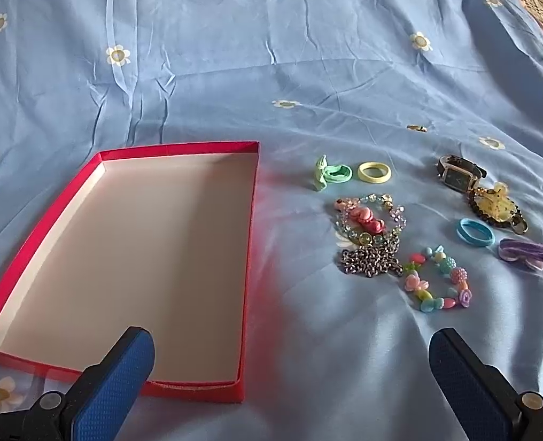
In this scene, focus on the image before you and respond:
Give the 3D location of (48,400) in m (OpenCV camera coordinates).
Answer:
(-0.059, 0.045, 0.062)

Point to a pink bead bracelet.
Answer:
(369, 221)

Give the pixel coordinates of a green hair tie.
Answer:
[331,173]

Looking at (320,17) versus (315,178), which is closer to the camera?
(315,178)

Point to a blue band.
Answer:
(475, 233)

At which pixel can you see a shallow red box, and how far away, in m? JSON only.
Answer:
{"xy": [39, 253], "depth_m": 0.260}

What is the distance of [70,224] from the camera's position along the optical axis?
0.31 meters

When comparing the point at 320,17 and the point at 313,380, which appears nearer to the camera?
the point at 313,380

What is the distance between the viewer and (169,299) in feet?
0.77

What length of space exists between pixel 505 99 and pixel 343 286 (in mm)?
616

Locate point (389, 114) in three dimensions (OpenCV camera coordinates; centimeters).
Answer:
(18.7, -17.3, 48.8)

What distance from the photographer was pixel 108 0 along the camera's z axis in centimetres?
47.5

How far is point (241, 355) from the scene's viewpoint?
0.17m

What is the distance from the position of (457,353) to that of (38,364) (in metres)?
0.23

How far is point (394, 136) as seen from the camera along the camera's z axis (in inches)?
16.16

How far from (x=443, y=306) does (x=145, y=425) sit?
209 millimetres

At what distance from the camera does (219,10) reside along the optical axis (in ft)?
1.78

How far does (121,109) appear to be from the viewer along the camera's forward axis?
1.729ft

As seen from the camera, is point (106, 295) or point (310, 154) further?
point (310, 154)

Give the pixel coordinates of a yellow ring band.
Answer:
[374,172]

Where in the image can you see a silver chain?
(369, 262)

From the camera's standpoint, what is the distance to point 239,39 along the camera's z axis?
21.97 inches

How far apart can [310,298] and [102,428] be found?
0.17 m
